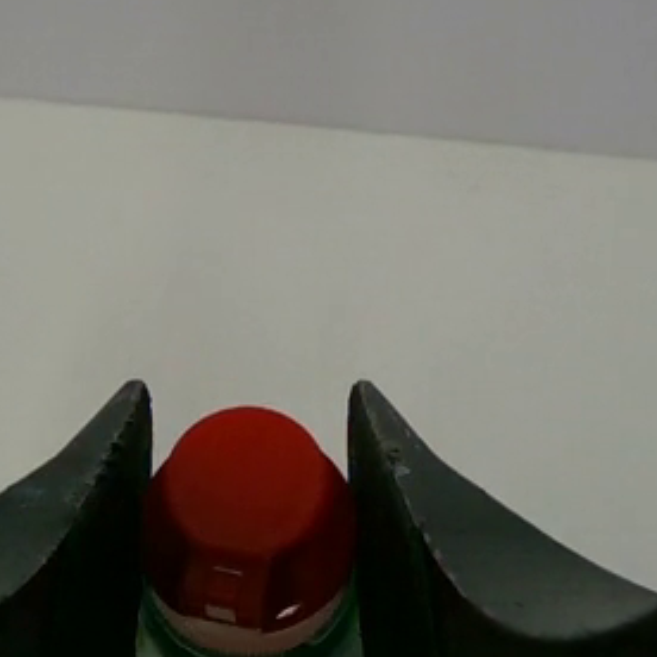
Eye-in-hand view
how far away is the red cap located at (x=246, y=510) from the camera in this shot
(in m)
0.112 metres

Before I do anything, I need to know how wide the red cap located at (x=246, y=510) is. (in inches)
1.0 inches

